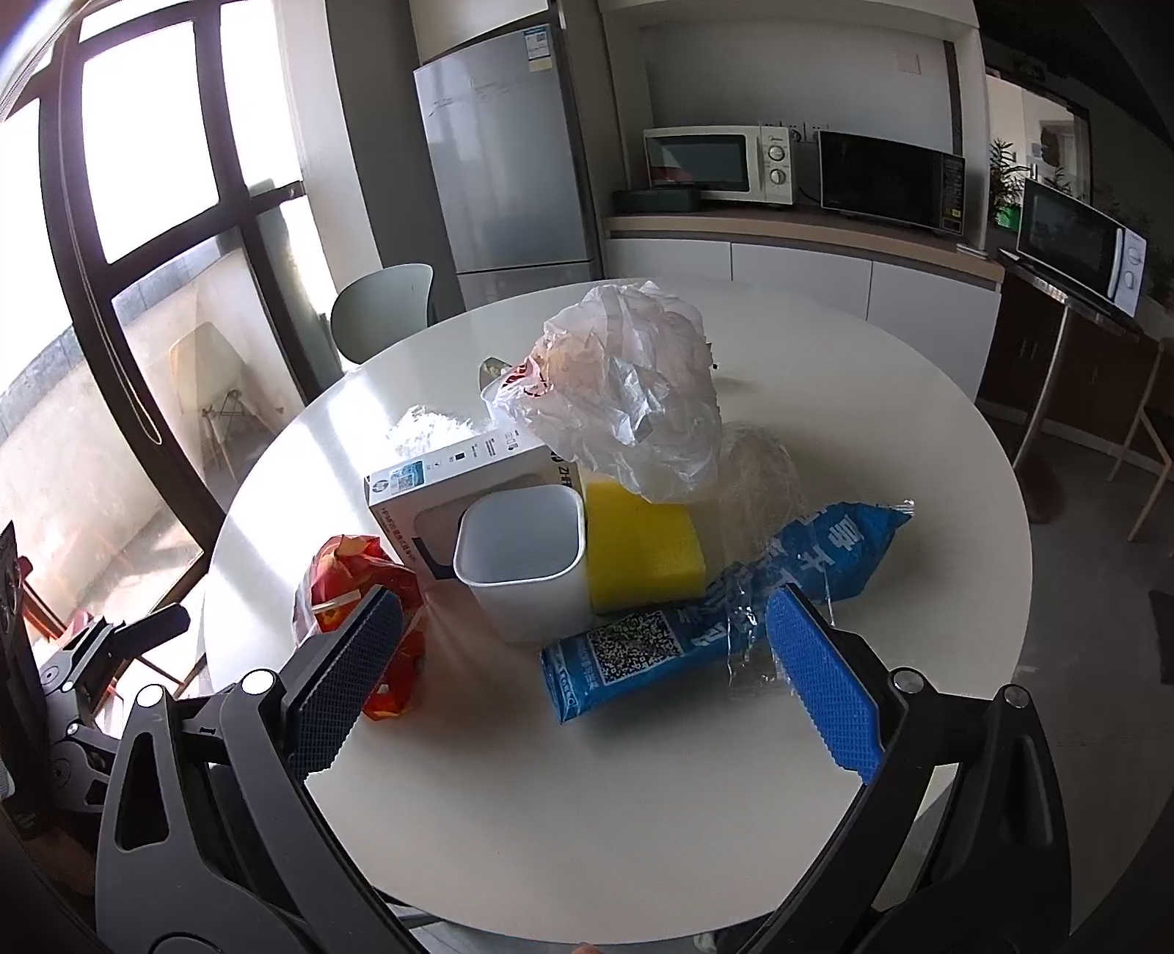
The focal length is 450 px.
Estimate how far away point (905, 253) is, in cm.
83.6
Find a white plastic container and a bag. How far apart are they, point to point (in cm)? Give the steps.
White plastic container: pixel (519, 558), depth ≈ 24.2 cm
Bag: pixel (613, 385), depth ≈ 22.1 cm
Offset in the image plane ≈ 10.3 cm
Depth offset = 24.2 − 22.1 = 2.1 cm
Distance = √(offset in the image plane² + depth offset²) = √(10.3² + 2.1²) = 10.5 cm
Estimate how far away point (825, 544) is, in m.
0.211
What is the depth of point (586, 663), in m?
0.199
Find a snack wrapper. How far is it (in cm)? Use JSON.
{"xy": [344, 571], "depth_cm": 19.0}
